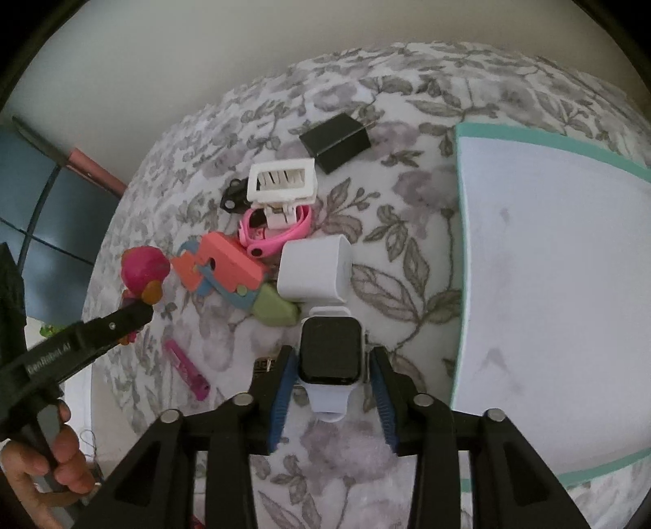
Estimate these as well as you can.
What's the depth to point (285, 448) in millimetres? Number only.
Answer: 152
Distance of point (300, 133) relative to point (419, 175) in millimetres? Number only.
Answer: 153
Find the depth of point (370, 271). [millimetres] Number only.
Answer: 167
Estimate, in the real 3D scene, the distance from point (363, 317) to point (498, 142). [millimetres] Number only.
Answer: 171
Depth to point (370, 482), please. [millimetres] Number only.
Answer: 123
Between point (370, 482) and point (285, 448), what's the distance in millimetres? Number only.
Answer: 66
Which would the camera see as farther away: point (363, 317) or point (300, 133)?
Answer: point (300, 133)
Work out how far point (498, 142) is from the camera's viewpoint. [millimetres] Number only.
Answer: 137
